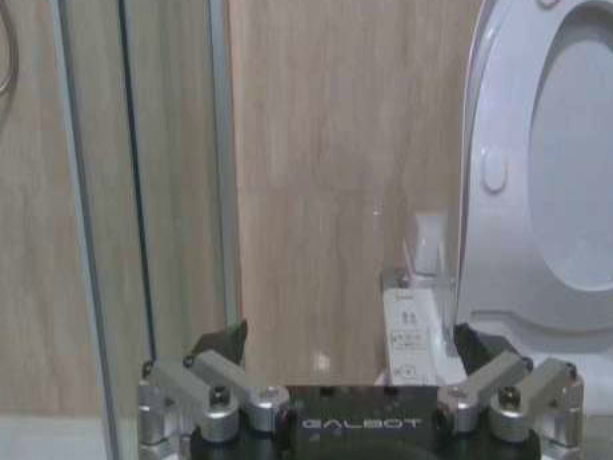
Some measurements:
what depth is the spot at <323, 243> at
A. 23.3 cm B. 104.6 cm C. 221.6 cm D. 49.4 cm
B
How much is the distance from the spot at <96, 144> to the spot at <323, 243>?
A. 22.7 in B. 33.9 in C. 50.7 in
A
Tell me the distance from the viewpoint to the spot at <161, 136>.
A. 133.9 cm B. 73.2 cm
B
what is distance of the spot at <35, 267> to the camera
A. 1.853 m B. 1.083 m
B
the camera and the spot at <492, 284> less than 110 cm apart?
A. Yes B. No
A
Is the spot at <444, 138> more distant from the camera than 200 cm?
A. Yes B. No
B
